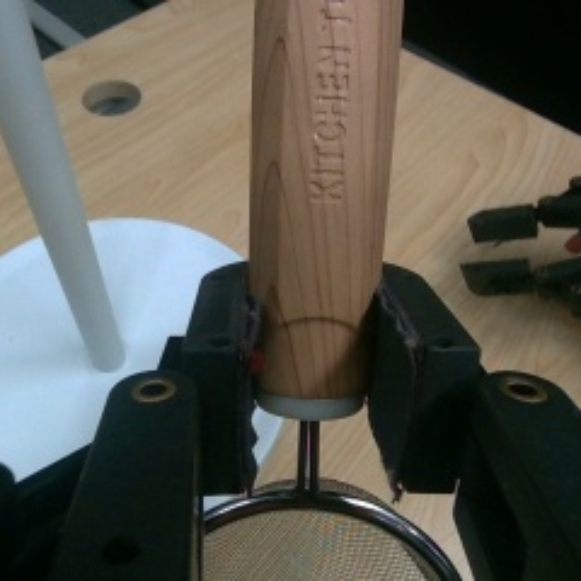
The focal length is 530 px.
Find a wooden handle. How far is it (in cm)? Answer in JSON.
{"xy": [328, 42], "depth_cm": 8.5}
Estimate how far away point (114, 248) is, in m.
0.34
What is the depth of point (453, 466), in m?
0.08
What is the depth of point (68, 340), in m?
0.30
